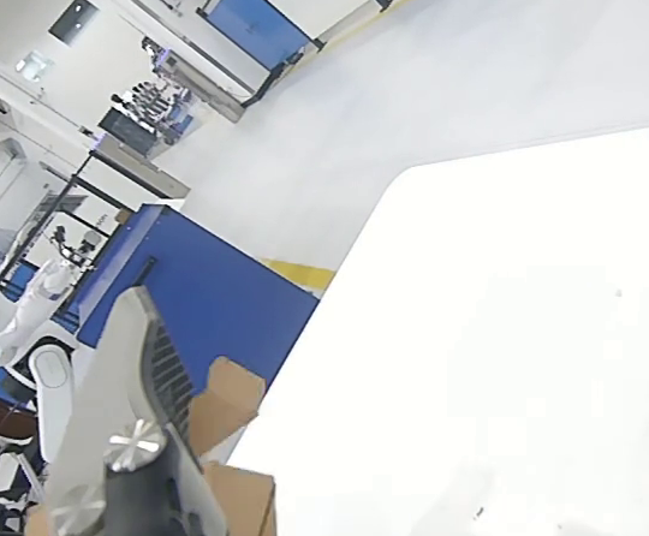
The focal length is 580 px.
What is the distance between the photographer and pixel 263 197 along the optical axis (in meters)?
4.320

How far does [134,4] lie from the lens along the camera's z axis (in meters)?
4.948

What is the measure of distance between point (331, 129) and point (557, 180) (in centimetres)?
354.3

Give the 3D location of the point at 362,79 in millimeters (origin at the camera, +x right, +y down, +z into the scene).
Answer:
(310, -1329, 4108)

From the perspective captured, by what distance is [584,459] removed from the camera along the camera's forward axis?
1.286ft

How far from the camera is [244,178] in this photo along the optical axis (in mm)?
5079

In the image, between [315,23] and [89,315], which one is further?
[315,23]

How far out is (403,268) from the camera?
2.454 feet

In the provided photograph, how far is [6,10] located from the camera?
20.568 ft

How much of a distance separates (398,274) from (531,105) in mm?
1636

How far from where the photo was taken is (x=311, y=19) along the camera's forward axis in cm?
557.1

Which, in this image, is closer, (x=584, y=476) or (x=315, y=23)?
(x=584, y=476)

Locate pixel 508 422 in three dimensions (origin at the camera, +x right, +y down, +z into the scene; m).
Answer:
(0.158, 0.131, 0.469)

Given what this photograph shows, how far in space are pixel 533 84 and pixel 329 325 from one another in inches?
70.19

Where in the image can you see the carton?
(242, 494)

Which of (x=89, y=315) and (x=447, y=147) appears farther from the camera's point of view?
(x=447, y=147)

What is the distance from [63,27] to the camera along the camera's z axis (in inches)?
245.03

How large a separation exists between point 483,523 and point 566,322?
0.178 meters
